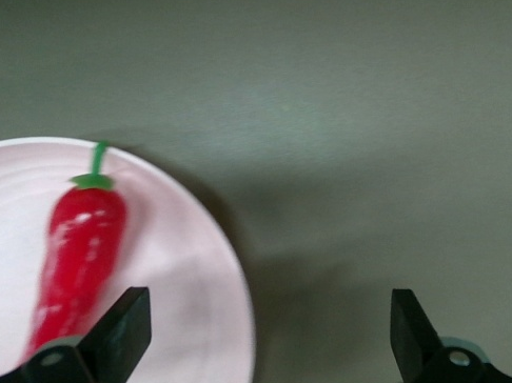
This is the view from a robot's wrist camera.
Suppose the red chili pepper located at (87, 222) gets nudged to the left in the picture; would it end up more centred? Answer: no
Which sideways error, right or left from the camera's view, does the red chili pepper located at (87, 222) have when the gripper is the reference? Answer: left
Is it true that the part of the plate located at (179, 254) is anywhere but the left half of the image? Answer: no
